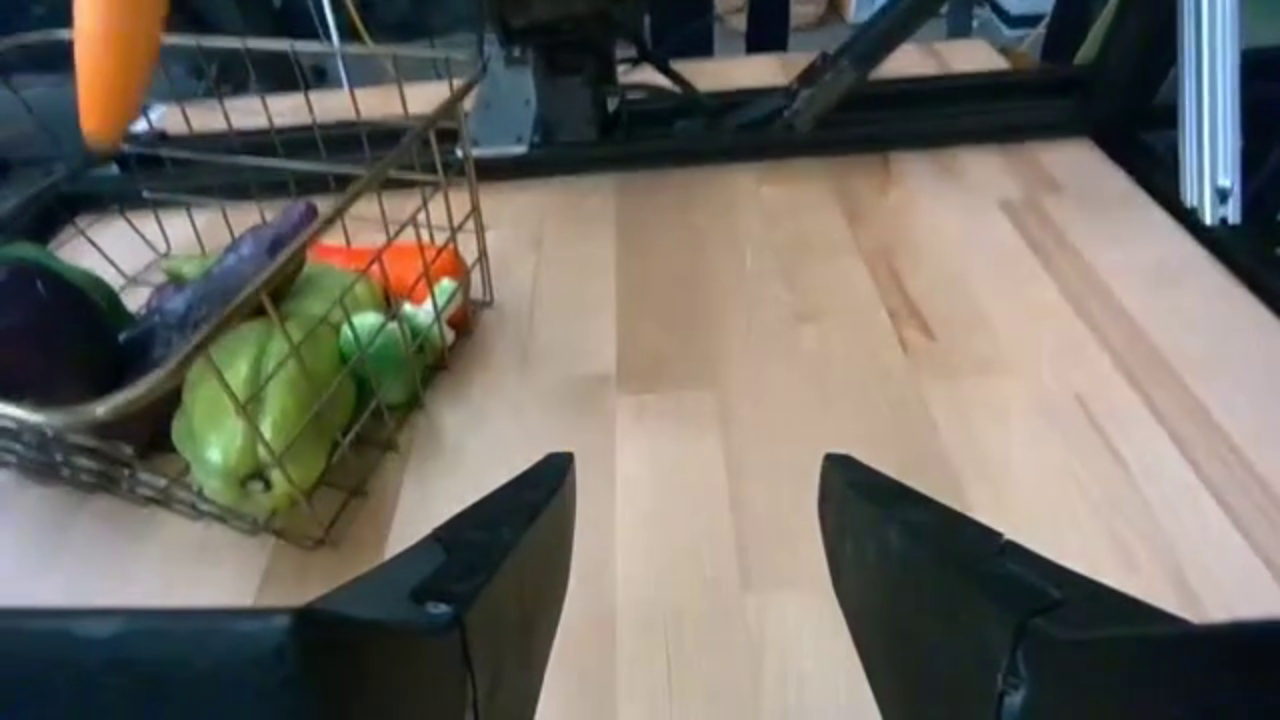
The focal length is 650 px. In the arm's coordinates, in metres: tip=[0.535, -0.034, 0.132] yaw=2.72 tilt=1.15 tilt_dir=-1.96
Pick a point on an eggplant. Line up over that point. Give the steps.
Eggplant: at (185, 309)
Spot straight below the gripper: below the picture
Error right in the picture ≈ -0.221 m
Error up in the picture ≈ 0.156 m
Picture right, in the arm's axes = (cos(yaw), sin(yaw)) = (cos(2.72), sin(2.72)) = (-0.912, 0.409)
Picture up, in the arm's axes = (-sin(yaw), cos(yaw)) = (-0.409, -0.912)
Move = error right × picture right + error up × picture up = -0.221 × (-0.912, 0.409) + 0.156 × (-0.409, -0.912) = (0.138, -0.233) m
Target = tip + move = (0.535, -0.034) + (0.138, -0.233) = (0.673, -0.267) m
Distance to move = √(0.138² + (-0.233)²) = 0.271 m
Lined up already (within 0.02 m)? 0.271 ≥ 0.02, so no
